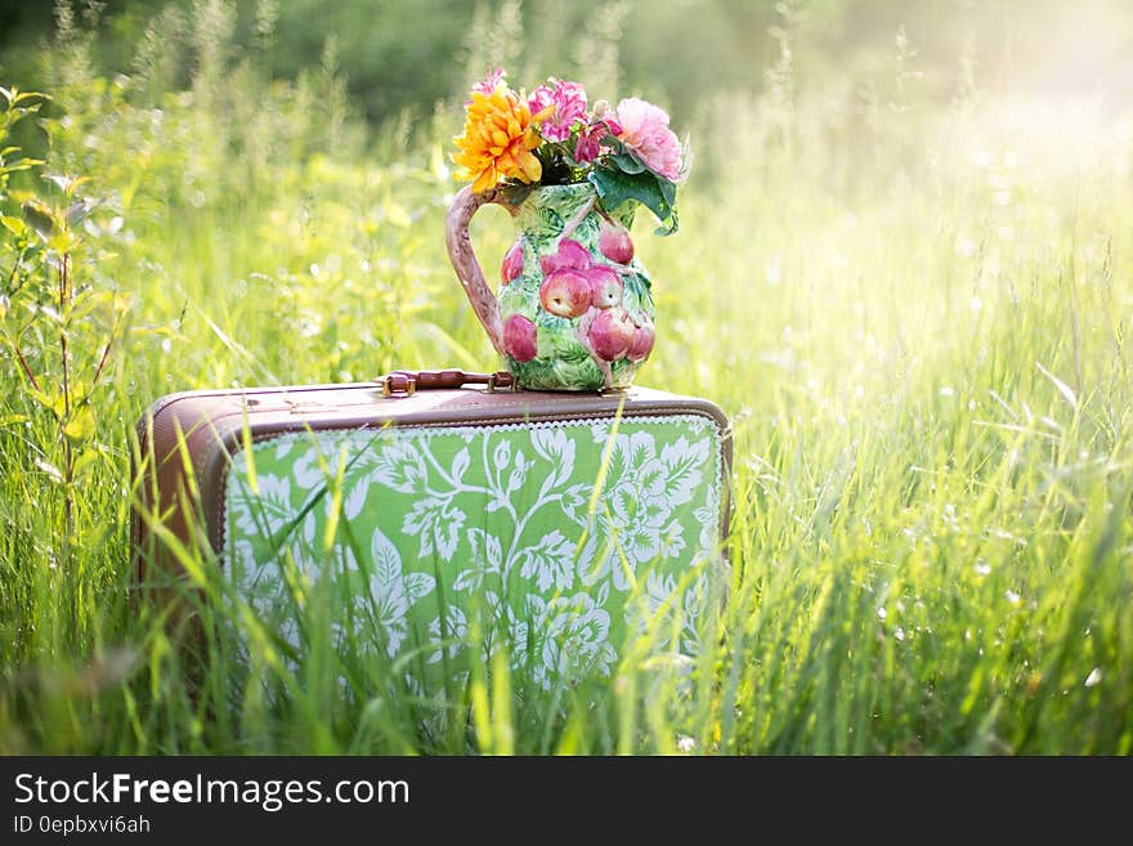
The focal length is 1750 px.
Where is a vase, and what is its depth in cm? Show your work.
Position in the image: (559, 289)
Edge pixels: (495, 188), (623, 386)
Size in the image = sqrt((623 - 495)^2 + (386 - 188)^2) = 236 px
Physical size ≈ 23.4 cm
Distance from the camera = focal length * physical size / size in the image = 1750 * 23.4 / 236 = 173.5 cm
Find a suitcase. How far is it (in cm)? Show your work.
Position in the image: (446, 514)
Edge pixels: (142, 493), (724, 535)
Size in the image = sqrt((724 - 142)^2 + (535 - 493)^2) = 584 px
Physical size ≈ 53.8 cm
Distance from the camera = focal length * physical size / size in the image = 1750 * 53.8 / 584 = 161.2 cm
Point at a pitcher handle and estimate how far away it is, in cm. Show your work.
Position in the image: (470, 260)
Edge pixels: (462, 188), (497, 352)
Size in the image = sqrt((497 - 462)^2 + (352 - 188)^2) = 168 px
Physical size ≈ 16.8 cm
Distance from the camera = focal length * physical size / size in the image = 1750 * 16.8 / 168 = 175.0 cm
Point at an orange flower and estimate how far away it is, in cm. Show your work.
Position in the image: (498, 139)
Edge pixels: (492, 187), (506, 85)
Size in the image = sqrt((506 - 492)^2 + (187 - 85)^2) = 103 px
Physical size ≈ 10.0 cm
Distance from the camera = focal length * physical size / size in the image = 1750 * 10.0 / 103 = 169.9 cm
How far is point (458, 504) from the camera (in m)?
1.624
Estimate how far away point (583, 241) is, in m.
1.732
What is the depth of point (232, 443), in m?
1.538
